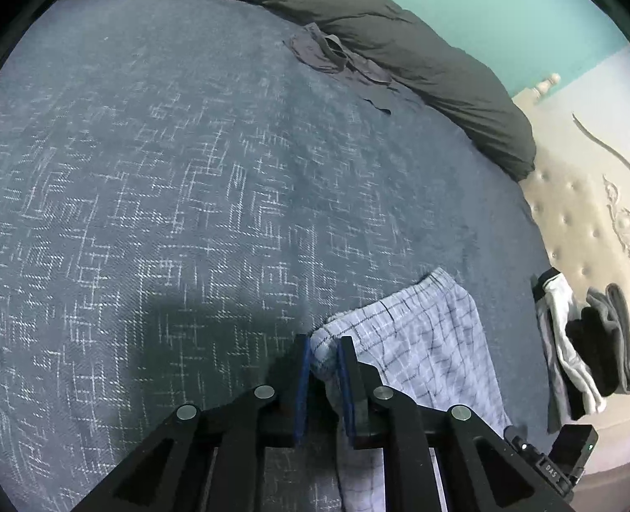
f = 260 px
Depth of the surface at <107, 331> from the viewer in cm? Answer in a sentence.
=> Seen from the camera, the surface at <107, 331> lies at a depth of 8.4 cm.
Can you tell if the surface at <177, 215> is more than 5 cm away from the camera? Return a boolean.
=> True
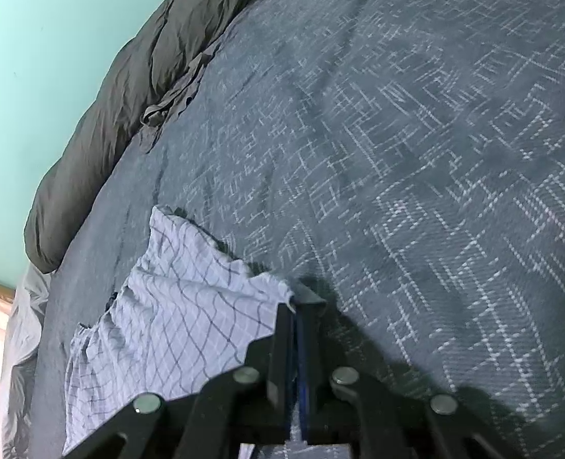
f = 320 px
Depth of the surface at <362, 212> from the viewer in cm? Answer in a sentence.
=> Seen from the camera, the surface at <362, 212> lies at a depth of 13.0 cm.
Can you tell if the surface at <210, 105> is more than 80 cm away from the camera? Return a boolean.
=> False
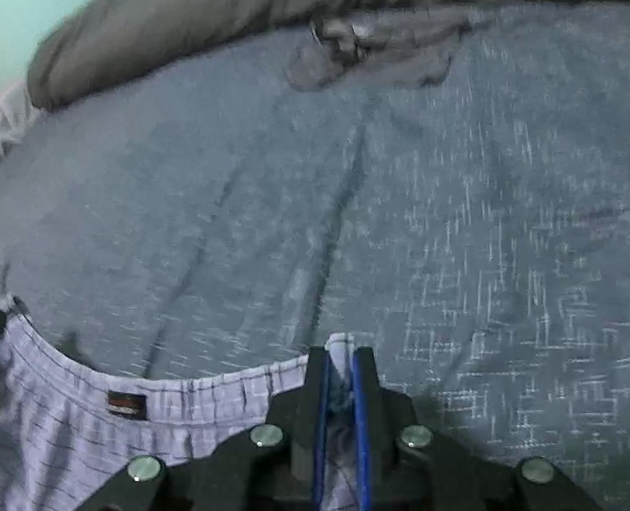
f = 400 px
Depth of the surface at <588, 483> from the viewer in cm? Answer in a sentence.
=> Seen from the camera, the surface at <588, 483> lies at a depth of 11.4 cm.
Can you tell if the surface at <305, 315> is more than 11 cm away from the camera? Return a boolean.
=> True
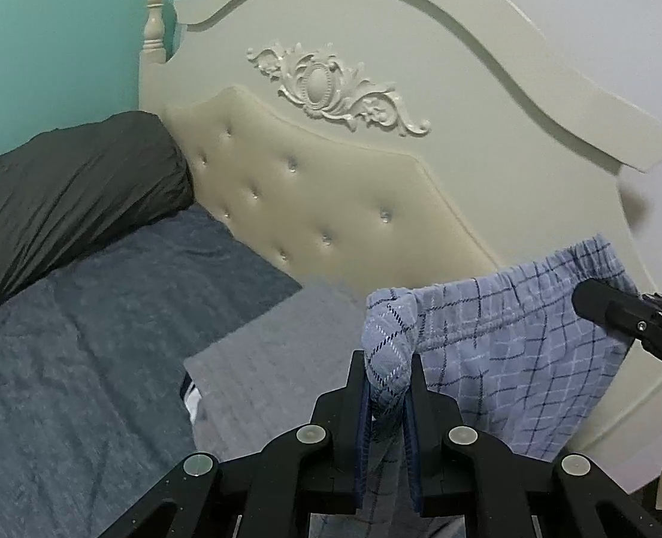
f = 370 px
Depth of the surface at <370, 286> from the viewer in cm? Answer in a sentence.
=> Seen from the camera, the surface at <370, 286> lies at a depth of 59.8 cm.
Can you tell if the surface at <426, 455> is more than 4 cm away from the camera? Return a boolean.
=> True
